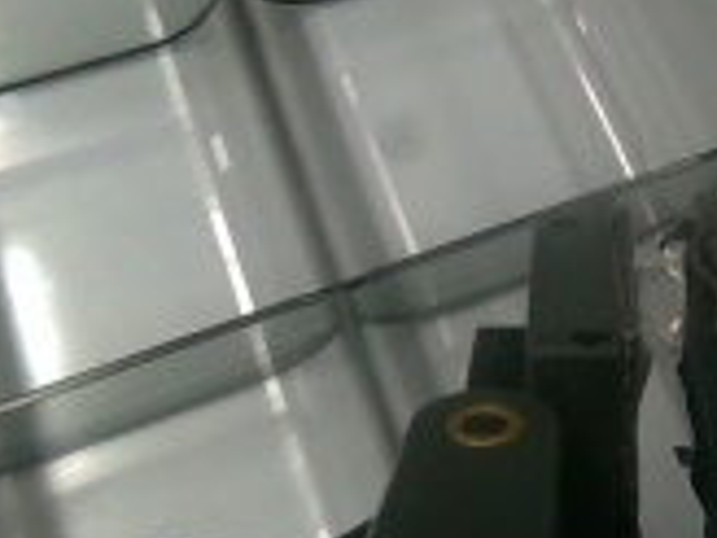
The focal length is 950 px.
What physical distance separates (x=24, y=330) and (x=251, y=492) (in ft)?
0.135

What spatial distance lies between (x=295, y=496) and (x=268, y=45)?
2.87 inches

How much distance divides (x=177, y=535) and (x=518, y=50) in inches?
3.60

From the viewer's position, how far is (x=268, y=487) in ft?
0.454

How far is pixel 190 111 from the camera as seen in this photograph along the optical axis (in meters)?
0.160

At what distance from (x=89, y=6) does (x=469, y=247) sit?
0.071 metres

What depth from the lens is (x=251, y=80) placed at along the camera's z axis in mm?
160

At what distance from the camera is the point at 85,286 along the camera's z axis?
0.151 metres

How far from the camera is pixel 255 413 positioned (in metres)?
0.142

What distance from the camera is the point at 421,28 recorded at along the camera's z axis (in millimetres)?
162

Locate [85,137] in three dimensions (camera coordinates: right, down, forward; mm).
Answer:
(-41, -21, 160)

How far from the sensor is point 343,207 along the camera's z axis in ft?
0.498

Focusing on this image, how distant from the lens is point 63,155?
0.159 metres

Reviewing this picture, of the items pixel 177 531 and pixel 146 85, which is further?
pixel 146 85

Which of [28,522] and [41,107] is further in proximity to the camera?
[41,107]

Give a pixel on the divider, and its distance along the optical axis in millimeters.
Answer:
[290,347], 137 millimeters

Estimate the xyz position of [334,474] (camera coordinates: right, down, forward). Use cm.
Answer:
(-0.3, 2.9, 13.8)
